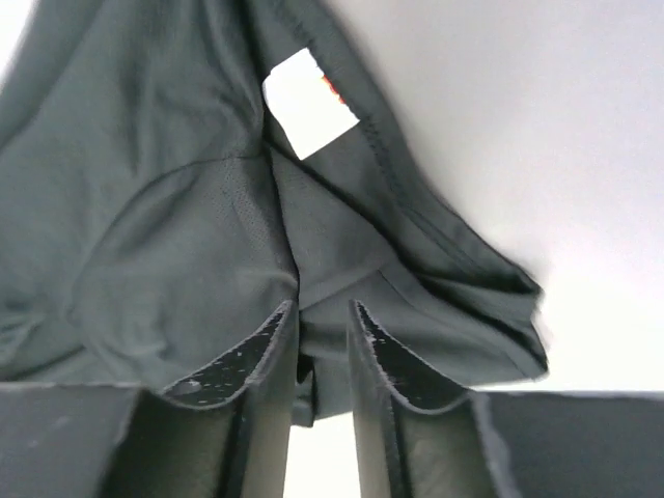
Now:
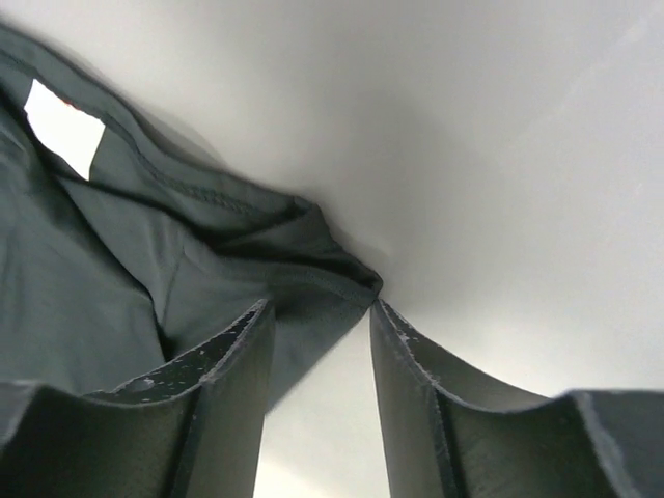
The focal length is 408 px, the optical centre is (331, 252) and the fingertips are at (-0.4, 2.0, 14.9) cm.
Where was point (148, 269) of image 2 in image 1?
[320, 263]
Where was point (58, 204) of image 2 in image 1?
[263, 175]
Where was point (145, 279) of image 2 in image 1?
[305, 267]
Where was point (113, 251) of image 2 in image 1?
[291, 237]
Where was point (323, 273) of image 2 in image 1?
[503, 336]
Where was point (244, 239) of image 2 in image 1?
[446, 281]
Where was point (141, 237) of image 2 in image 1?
[332, 234]
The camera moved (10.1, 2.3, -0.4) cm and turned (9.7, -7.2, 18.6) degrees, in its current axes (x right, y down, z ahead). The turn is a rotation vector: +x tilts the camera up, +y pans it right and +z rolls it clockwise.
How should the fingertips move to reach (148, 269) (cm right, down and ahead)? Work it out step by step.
Same point in image 1: (320, 263)
Lens distortion: small
With the camera's turn undone = (320, 263) rotated by (-9.7, 7.2, -18.6) degrees = (386, 327)
Disparity in x = 386 - 148 = 238 px
Pixels from centre = 386 - 331 = 55 px
Depth = (focal length · move right - pixels from centre · move ahead) / disparity = (408 · 10.1 - 55 · (-0.4)) / 238 = (4120.8 - (-22)) / 238 = 4142.8 / 238 = 17.4 cm
Right of the camera = (x - centre x) · depth / focal length = (148 - 331) · 17.4 / 408 = -7.8 cm
Down from the camera = (y - centre y) · depth / focal length = (269 - 252) · 17.4 / 408 = 0.7 cm
Offset = (right, down, depth) - fingertips = (-7.8, 0.7, 17.4) - (-0.4, 2.0, 14.9) = (-7.4, -1.3, 2.5) cm
If I closed now, would that point be between the fingertips? no
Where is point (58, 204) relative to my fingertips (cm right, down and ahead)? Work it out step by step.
Same point in image 1: (263, 175)
Lens distortion: small
With the camera's turn undone = (263, 175) rotated by (-9.7, 7.2, -18.6) degrees = (305, 261)
Disparity in x = 305 - 58 = 247 px
Pixels from centre = 305 - 331 = -26 px
Depth = (focal length · move right - pixels from centre · move ahead) / disparity = (408 · 10.1 - (-26) · (-0.4)) / 247 = (4120.8 - 10.4) / 247 = 4110.4 / 247 = 16.6 cm
Right of the camera ≈ -11.3 cm
Down from the camera ≈ -2.0 cm
Offset = (right, down, depth) - fingertips = (-11.3, -2.0, 16.6) - (-0.4, 2.0, 14.9) = (-10.9, -4.0, 1.7) cm
If I closed now, would that point be between the fingertips? no
